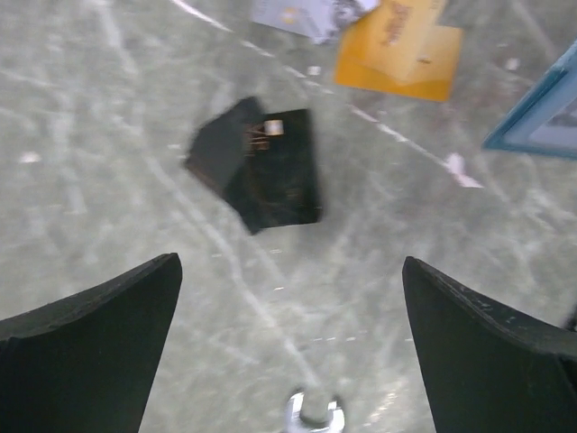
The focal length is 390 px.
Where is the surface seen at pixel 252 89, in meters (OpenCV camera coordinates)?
(-0.028, -0.100, 0.308)

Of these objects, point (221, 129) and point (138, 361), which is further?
point (221, 129)

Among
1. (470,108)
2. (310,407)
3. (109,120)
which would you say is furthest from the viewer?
(109,120)

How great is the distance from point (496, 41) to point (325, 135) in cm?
13.9

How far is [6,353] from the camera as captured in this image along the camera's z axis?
0.216ft

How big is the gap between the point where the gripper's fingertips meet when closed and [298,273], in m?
0.161

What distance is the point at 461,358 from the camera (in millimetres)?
92

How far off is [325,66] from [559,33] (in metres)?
0.166

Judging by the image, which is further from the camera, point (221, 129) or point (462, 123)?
point (221, 129)

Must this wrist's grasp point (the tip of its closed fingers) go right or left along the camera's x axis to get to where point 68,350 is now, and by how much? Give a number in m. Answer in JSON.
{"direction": "left", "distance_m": 0.047}

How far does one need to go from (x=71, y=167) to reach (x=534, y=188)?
372 mm

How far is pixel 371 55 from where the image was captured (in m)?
0.288

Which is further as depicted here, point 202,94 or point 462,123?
point 202,94

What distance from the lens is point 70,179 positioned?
34.4 centimetres

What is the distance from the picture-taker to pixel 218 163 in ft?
1.002

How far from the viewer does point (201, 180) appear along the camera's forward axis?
31.8 cm

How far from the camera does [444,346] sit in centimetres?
10.4

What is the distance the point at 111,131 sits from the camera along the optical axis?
33.4cm

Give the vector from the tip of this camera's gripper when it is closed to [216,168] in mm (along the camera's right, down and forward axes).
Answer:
(-56, -56, 157)

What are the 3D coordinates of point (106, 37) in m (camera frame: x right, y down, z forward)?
(-0.152, -0.150, 0.331)

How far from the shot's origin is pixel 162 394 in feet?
1.101

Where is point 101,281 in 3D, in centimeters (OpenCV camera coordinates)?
(-16.2, 5.7, 34.3)

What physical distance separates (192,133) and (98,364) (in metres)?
0.250

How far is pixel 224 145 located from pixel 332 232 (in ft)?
0.349

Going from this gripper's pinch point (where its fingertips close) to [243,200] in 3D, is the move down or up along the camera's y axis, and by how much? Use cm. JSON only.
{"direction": "up", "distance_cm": 3.1}

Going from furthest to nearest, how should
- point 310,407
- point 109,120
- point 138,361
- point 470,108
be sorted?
point 109,120
point 310,407
point 470,108
point 138,361

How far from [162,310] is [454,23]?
0.277m
